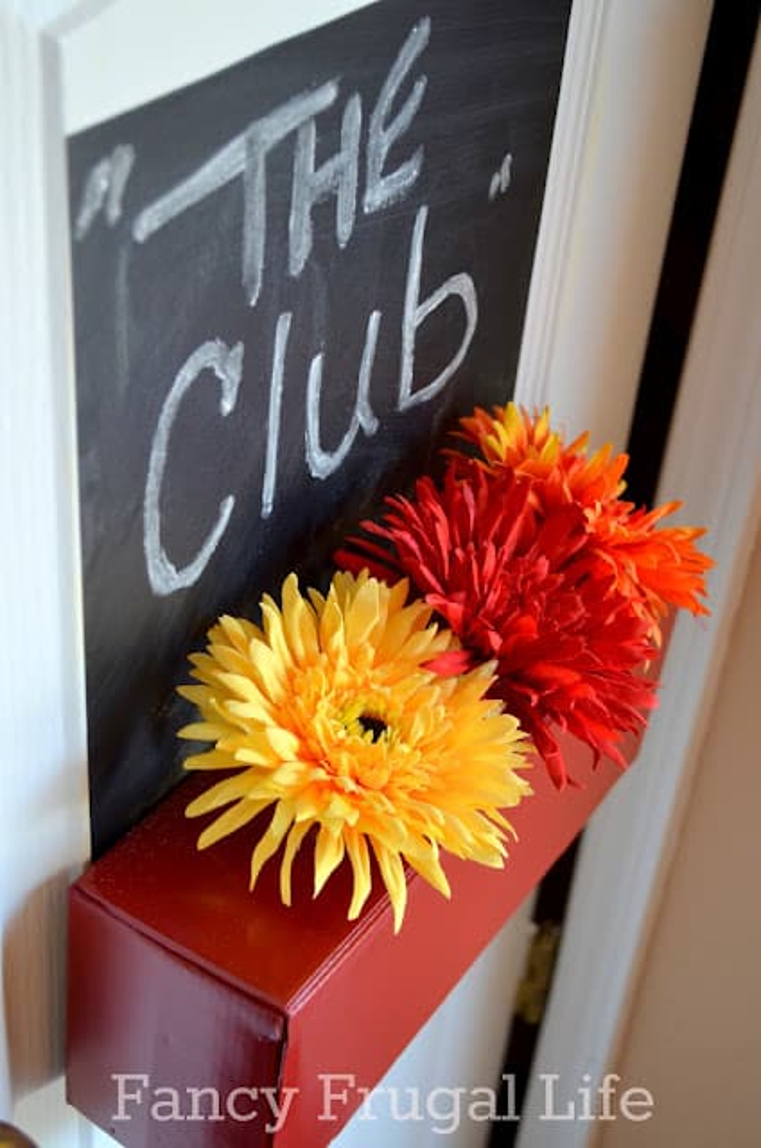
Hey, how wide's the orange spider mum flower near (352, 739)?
The real width of the orange spider mum flower near (352, 739) is roughly 128 mm.
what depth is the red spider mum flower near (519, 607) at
By my estimate, the red spider mum flower near (519, 607) is 713 mm from the camera.
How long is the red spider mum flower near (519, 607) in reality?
In the real world, the longest dimension of the red spider mum flower near (519, 607) is about 127 mm.
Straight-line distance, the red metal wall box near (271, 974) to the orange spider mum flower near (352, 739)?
In the real scene, the red metal wall box near (271, 974) and the orange spider mum flower near (352, 739) are separated by 87 mm, point to point.
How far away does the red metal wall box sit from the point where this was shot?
In camera coordinates, the red metal wall box has a depth of 646 mm.
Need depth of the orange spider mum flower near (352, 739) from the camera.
From where the picture was taken, the orange spider mum flower near (352, 739) is about 646 mm away.
